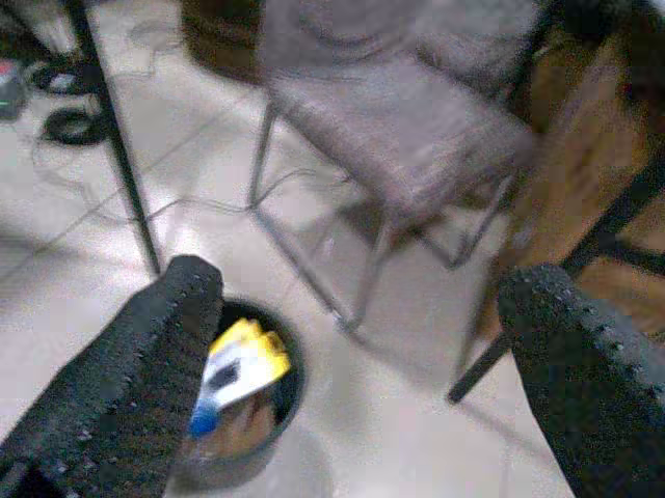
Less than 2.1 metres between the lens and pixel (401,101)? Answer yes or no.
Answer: yes
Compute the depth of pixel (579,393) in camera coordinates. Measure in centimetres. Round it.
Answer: 7
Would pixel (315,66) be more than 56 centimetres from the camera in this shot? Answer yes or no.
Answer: yes
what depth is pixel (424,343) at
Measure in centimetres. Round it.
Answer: 99
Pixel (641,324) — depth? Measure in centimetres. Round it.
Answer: 78
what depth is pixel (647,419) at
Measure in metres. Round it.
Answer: 0.06
